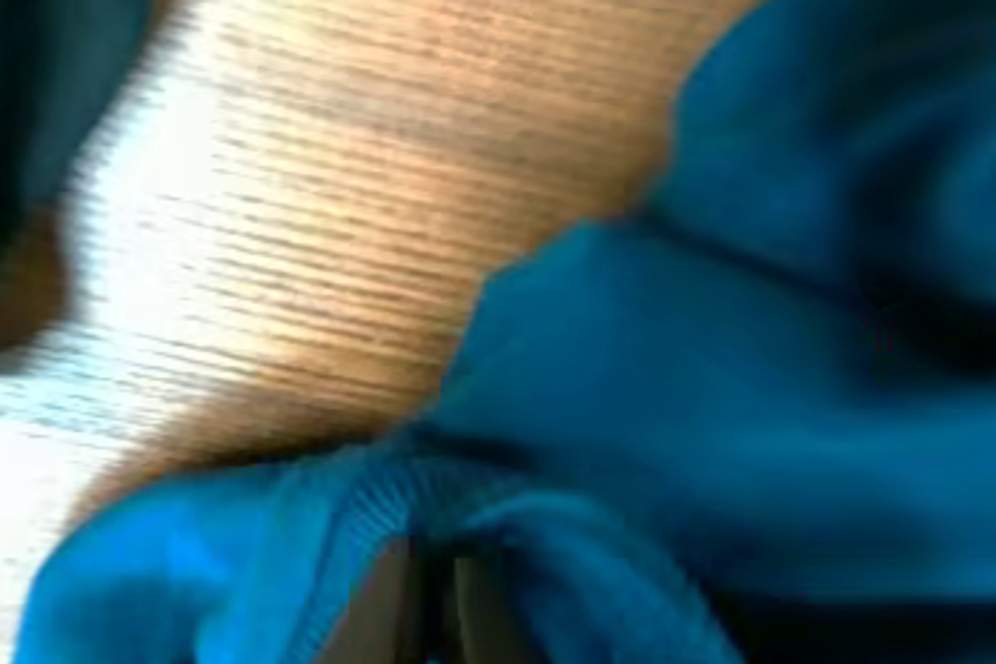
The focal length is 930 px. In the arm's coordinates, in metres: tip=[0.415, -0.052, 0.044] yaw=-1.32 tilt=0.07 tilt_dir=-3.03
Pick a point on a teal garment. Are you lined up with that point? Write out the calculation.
Teal garment: at (894, 516)
Spot straight below the gripper: (437, 488)
Gap right in the picture ≈ 0.054 m
Gap up in the picture ≈ -0.003 m
Picture right, in the arm's axes = (cos(yaw), sin(yaw)) = (cos(-1.32), sin(-1.32)) = (0.248, -0.969)
Picture up, in the arm's axes = (-sin(yaw), cos(yaw)) = (0.969, 0.248)
Move = gap right × picture right + gap up × picture up = 0.054 × (0.248, -0.969) + (-0.003) × (0.969, 0.248) = (0.010, -0.053) m
Target = tip + move = (0.415, -0.052) + (0.010, -0.053) = (0.425, -0.105) m
Length of the move = √(0.010² + (-0.053)²) = 0.054 m
Lined up (within 0.02 m)? 0.054 ≥ 0.02, so no
